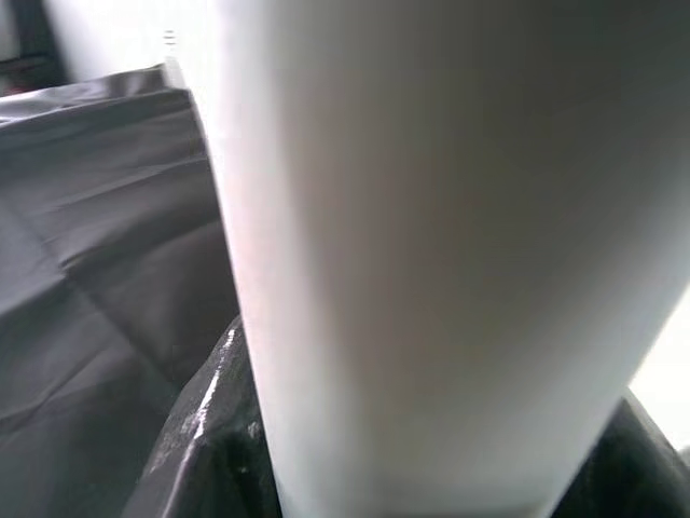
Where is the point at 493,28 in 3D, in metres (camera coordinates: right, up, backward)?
(0.013, 0.020, -0.038)

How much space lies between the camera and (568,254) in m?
0.05

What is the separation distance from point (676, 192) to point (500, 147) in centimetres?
2.0

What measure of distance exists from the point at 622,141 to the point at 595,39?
1.0 centimetres

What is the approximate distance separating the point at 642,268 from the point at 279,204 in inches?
1.62

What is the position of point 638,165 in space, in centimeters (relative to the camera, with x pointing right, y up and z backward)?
(2.9, 0.9, -4.3)

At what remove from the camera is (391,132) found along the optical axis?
4.2cm

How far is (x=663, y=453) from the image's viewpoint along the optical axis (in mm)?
58

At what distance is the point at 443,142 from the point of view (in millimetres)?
41

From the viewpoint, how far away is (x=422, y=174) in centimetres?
4.3

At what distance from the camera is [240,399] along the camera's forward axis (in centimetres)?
6.1

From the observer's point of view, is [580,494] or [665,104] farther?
[580,494]

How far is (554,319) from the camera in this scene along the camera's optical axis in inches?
1.98

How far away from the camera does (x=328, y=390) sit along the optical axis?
56 mm

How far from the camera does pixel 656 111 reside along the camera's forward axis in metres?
0.04

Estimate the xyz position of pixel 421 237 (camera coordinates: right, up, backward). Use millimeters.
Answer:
(8, 2, -45)

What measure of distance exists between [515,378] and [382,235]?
0.03 m

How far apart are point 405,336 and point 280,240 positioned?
1.8 centimetres
